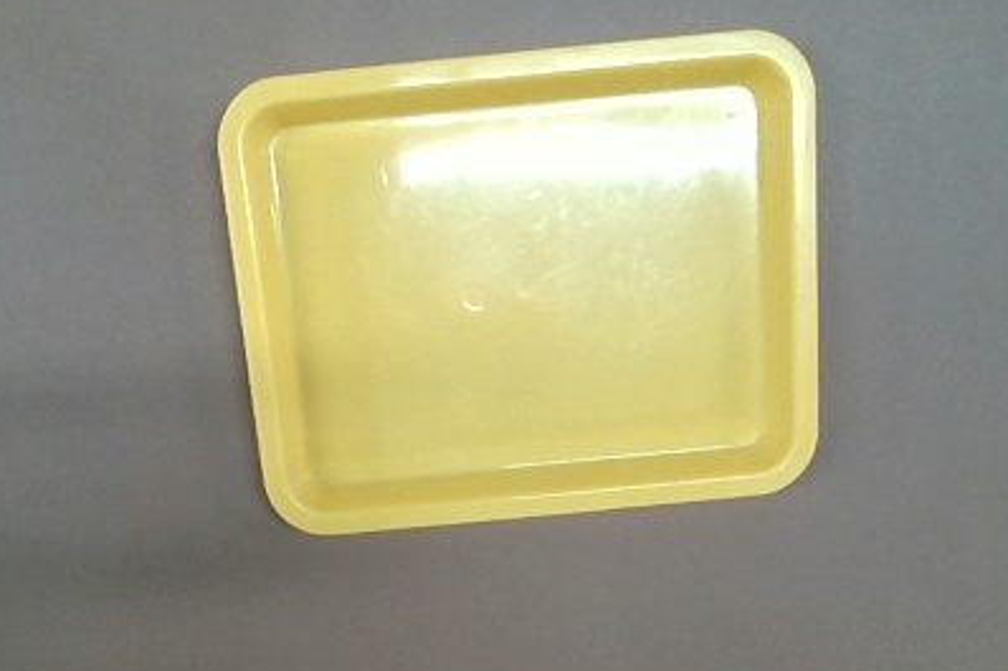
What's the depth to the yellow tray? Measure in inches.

23.1in

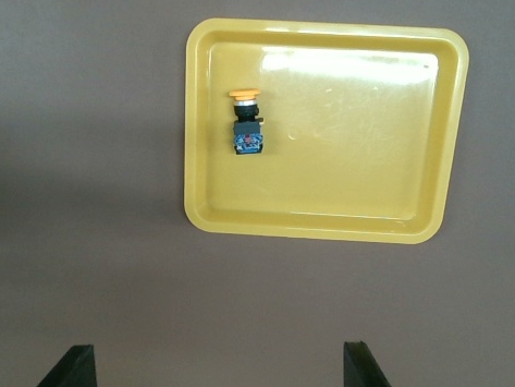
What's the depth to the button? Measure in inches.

20.4in

